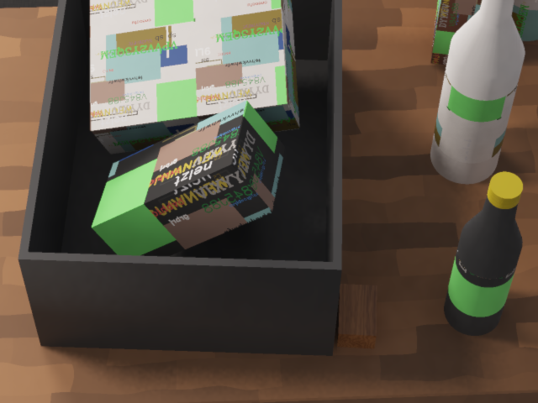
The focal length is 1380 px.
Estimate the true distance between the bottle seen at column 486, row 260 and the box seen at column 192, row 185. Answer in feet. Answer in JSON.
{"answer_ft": 0.9}
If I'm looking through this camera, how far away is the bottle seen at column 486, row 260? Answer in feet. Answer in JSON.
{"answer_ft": 4.3}
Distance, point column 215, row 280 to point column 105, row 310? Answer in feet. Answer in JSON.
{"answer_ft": 0.4}
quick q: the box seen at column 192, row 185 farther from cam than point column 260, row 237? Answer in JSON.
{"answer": false}
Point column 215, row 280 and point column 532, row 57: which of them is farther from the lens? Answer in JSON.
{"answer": "point column 532, row 57"}
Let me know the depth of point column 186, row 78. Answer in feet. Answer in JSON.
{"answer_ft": 4.6}
